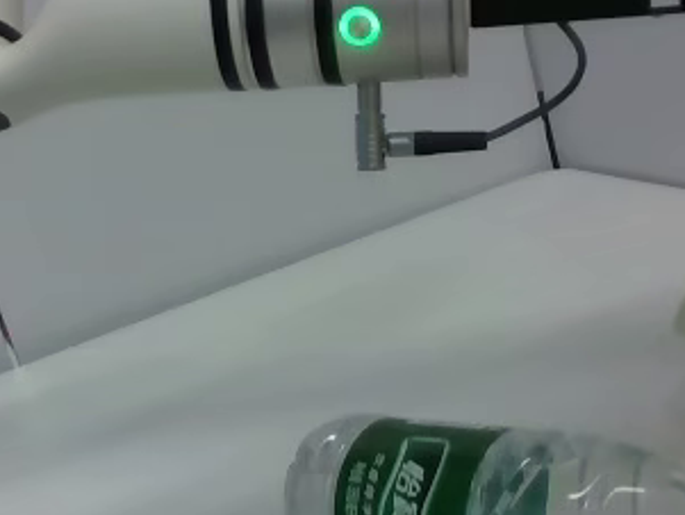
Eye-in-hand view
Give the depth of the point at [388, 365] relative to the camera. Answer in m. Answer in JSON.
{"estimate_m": 0.710}
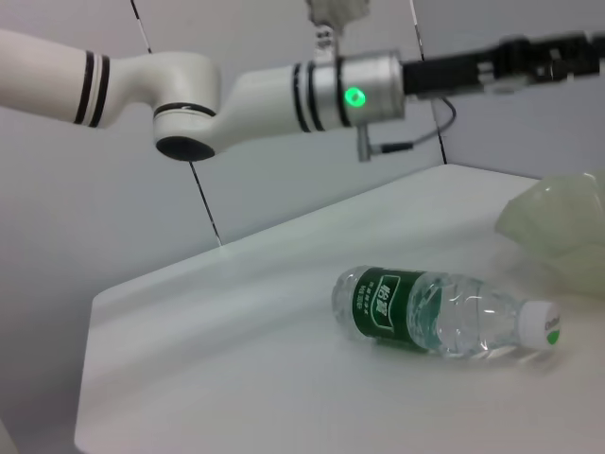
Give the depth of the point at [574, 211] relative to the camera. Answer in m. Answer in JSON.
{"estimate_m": 0.554}
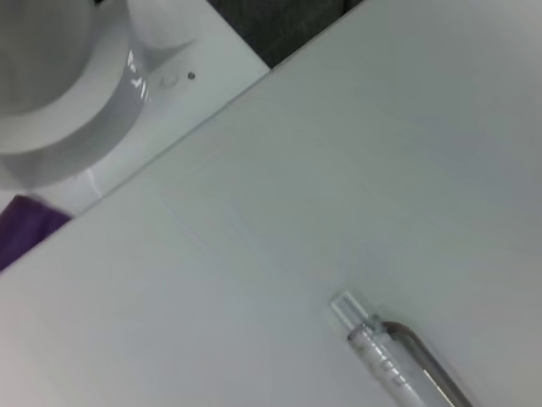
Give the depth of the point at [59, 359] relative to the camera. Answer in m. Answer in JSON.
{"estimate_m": 0.217}
